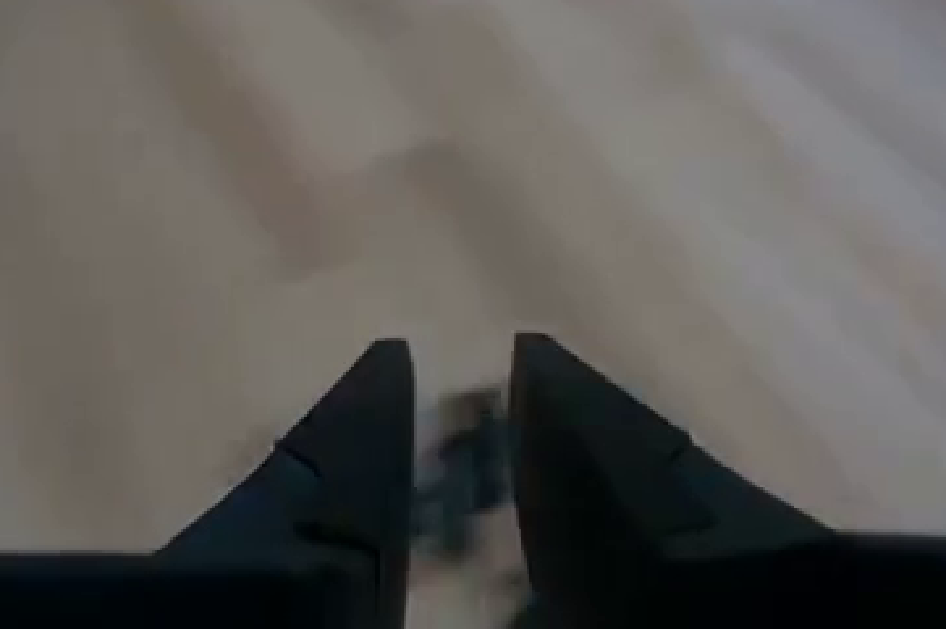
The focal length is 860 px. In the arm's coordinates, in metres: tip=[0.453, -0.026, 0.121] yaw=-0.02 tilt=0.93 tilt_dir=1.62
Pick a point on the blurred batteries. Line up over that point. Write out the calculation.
Blurred batteries: at (452, 488)
Where the gripper would land: (449, 571)
Offset right in the picture ≈ 0.002 m
Offset up in the picture ≈ 0.020 m
Picture right, in the arm's axes = (cos(yaw), sin(yaw)) = (cos(-0.02), sin(-0.02)) = (1.000, -0.020)
Picture up, in the arm's axes = (-sin(yaw), cos(yaw)) = (0.020, 1.000)
Move = offset right × picture right + offset up × picture up = 0.002 × (1.000, -0.020) + 0.020 × (0.020, 1.000) = (0.002, 0.020) m
Goal = tip + move = (0.453, -0.026) + (0.002, 0.020) = (0.455, -0.006) m
Length of the move = √(0.002² + 0.020²) = 0.02010 m
Lined up to begin with (within 0.02 m)? 0.02010 ≥ 0.02, so no
